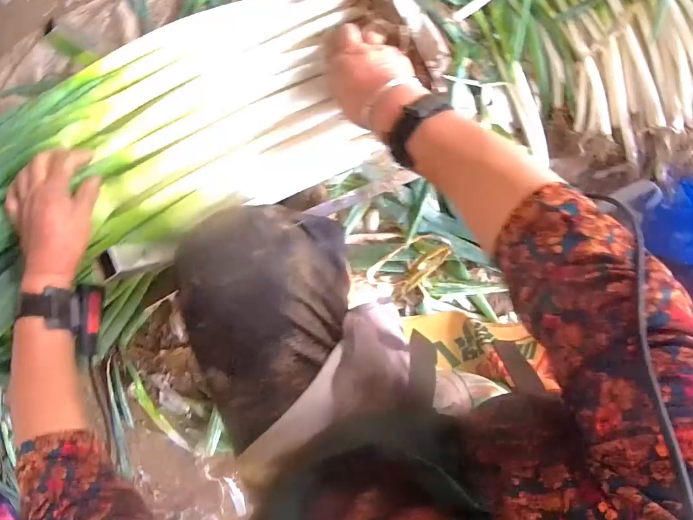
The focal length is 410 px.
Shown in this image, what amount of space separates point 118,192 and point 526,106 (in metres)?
0.699

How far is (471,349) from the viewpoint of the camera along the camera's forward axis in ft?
1.684

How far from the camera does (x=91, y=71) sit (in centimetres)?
36.9

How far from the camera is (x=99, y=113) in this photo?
0.357 m

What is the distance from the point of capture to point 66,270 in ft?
0.993

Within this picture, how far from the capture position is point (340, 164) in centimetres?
46.2

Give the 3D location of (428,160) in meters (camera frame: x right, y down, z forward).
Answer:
(0.065, -0.081, 0.315)

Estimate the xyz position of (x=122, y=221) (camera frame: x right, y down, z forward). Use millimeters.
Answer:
(-241, -43, 384)

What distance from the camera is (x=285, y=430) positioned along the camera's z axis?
30.5cm

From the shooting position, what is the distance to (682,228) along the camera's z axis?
1.911ft

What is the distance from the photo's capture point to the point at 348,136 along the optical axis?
0.440 metres

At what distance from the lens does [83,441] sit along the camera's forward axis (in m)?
0.255

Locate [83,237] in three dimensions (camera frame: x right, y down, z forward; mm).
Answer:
(-251, -24, 327)

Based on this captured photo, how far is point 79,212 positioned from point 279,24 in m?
0.293

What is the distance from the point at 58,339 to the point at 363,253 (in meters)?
0.527
